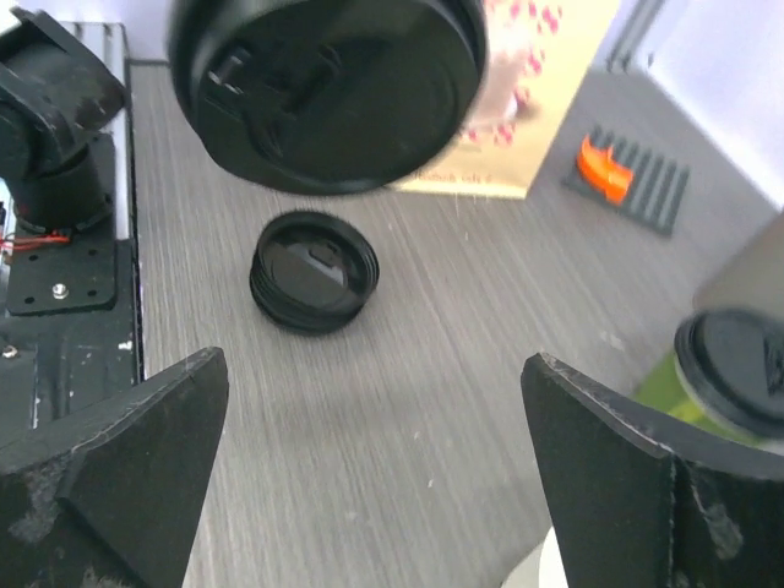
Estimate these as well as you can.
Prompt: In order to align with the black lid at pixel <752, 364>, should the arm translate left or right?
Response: My answer: right.

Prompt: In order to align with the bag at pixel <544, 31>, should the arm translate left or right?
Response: My answer: right.

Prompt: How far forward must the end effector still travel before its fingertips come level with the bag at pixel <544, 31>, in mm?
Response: 351 mm ahead.

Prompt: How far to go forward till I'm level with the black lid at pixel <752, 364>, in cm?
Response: I'd say 8.9 cm.

